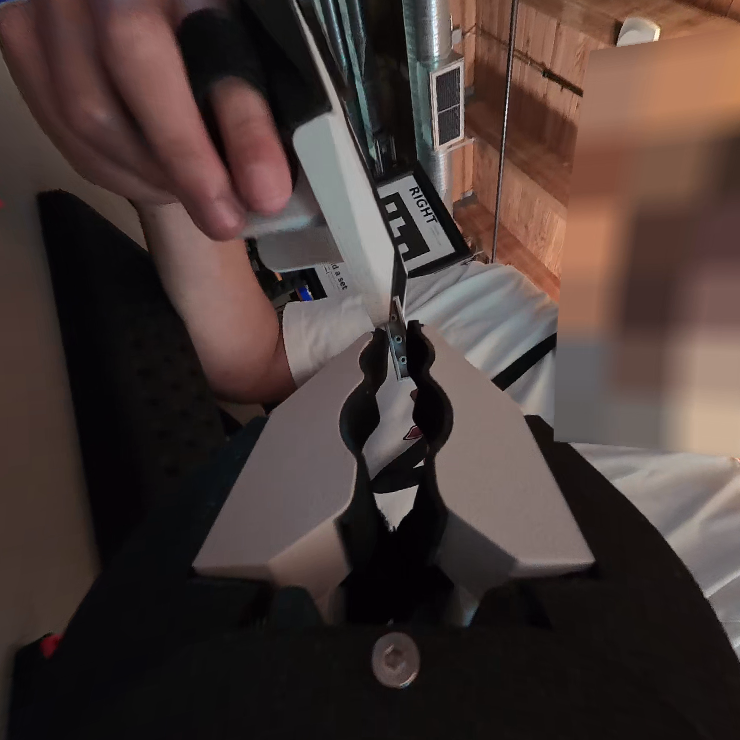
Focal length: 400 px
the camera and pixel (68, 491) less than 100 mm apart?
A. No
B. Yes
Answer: A. No
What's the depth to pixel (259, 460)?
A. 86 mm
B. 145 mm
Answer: A. 86 mm
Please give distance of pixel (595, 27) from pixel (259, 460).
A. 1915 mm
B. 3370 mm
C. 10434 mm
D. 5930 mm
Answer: B. 3370 mm
